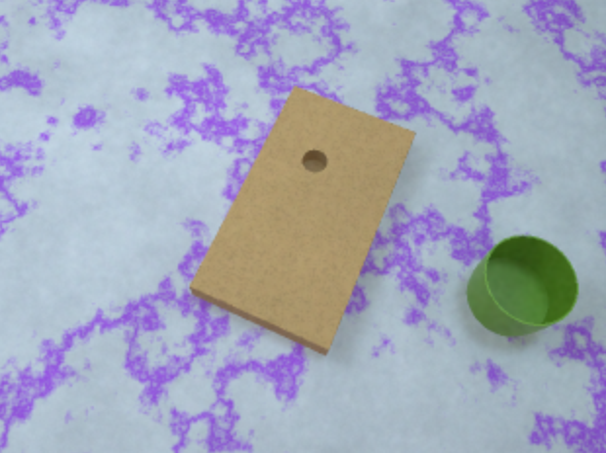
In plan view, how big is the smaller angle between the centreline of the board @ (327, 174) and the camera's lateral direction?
67 deg

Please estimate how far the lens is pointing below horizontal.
69 deg

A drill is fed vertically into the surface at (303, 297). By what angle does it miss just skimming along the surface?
90 deg

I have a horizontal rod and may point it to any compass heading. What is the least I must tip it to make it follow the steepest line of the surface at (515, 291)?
0 deg

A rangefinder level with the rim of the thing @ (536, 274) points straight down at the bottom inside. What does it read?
3.5 cm

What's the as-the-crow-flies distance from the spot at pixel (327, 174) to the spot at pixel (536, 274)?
14.4 cm

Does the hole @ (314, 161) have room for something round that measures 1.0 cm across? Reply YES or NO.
YES

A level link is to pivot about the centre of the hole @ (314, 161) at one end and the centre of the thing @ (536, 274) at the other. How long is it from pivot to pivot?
14.5 cm

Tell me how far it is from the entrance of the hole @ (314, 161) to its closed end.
1.4 cm

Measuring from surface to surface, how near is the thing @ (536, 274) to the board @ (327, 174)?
6.3 cm

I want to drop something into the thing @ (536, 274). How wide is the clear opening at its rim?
5.1 cm

